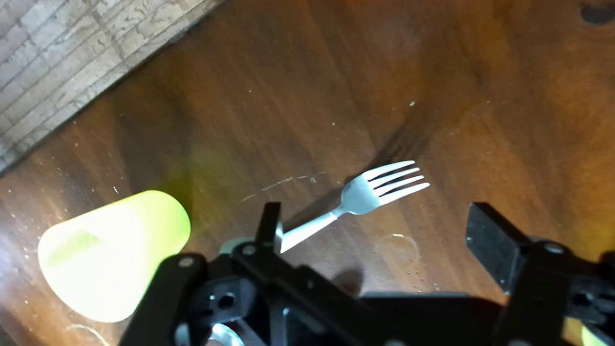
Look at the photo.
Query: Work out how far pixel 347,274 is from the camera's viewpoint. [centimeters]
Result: 28.6 cm.
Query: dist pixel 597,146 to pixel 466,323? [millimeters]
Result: 189 mm.
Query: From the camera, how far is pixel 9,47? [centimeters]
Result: 115.8 cm.
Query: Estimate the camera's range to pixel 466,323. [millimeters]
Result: 86 mm.
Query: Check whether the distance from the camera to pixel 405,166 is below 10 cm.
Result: No.
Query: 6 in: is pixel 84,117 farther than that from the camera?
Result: Yes.
